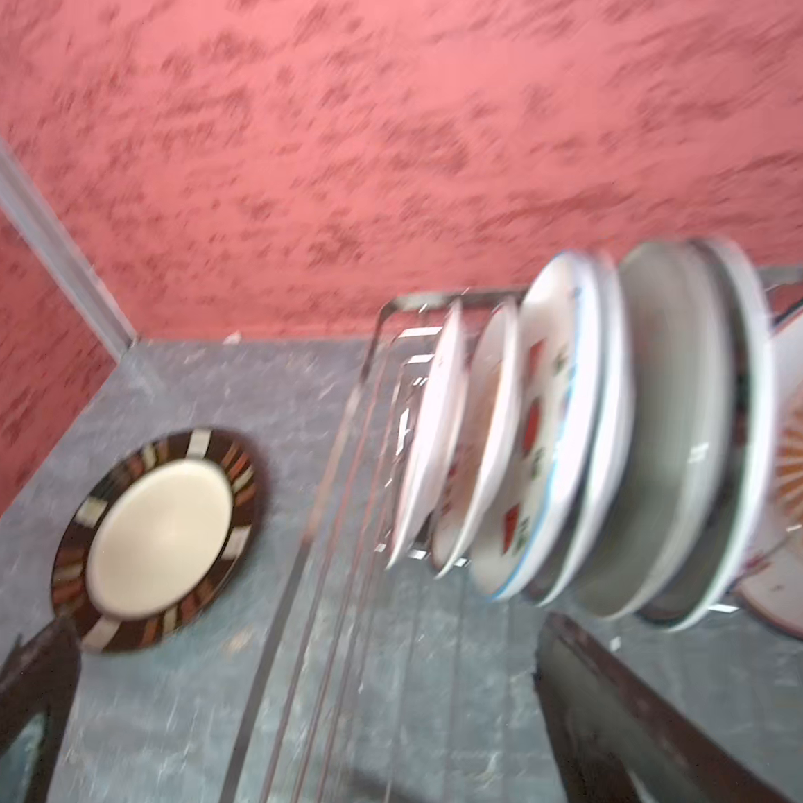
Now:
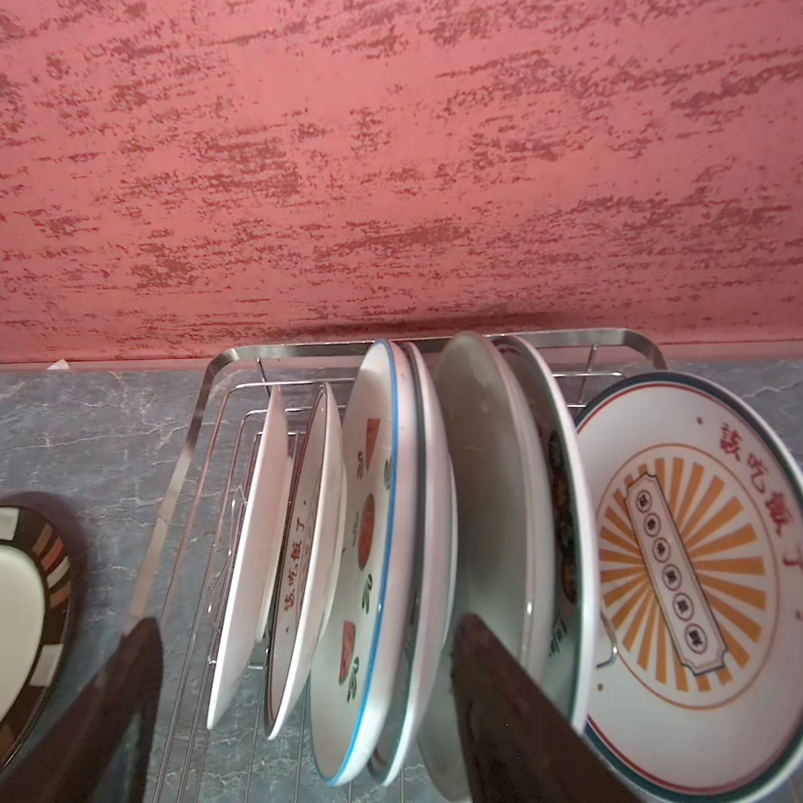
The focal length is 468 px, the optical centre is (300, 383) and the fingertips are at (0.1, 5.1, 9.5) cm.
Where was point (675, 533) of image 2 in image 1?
out of view
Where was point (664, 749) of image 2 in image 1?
out of view
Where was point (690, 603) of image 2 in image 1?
out of view
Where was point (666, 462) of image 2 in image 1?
out of view
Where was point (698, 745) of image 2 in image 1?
out of view
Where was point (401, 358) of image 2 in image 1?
[585, 259]
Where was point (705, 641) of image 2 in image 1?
out of view
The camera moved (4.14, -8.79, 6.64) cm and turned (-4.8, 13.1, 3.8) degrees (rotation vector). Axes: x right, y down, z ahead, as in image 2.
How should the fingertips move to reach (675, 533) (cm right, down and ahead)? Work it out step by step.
In image 1: out of view, so can't triangulate
Estimated depth: about 22.6 cm
Right of the camera: about 18.2 cm
Down from the camera: about 6.8 cm
Offset = (right, down, depth) - fingertips = (18.2, 6.8, 22.6) - (0.1, 5.1, 9.5) = (18.1, 1.7, 13.1) cm
Would closing now pinch that exact spot? no
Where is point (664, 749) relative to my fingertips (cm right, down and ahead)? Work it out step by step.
In image 1: out of view, so can't triangulate
Estimated depth: about 20.6 cm
Right of the camera: about 16.1 cm
Down from the camera: about 15.1 cm
Offset = (right, down, depth) - fingertips = (16.1, 15.1, 20.6) - (0.1, 5.1, 9.5) = (16.0, 10.0, 11.1) cm
Would closing now pinch that exact spot? no
